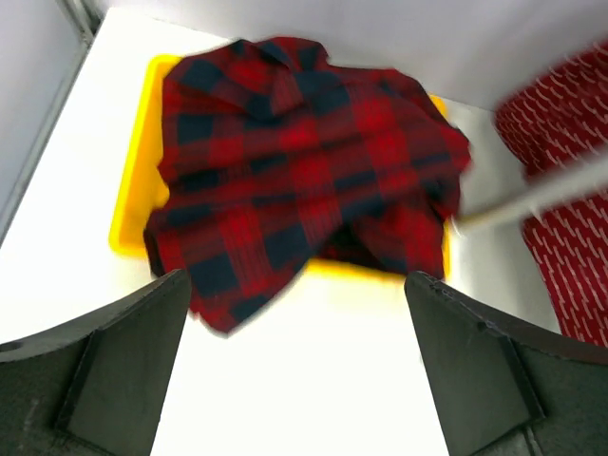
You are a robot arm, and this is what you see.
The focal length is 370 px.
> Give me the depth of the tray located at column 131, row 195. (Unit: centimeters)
40.3 centimeters.
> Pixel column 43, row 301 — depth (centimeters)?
41.0 centimeters.
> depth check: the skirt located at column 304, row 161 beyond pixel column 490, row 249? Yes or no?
No.
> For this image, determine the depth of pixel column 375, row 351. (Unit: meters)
0.445 meters.
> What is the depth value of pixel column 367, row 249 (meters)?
0.402 meters.
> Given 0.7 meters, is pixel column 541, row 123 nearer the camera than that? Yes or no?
Yes.
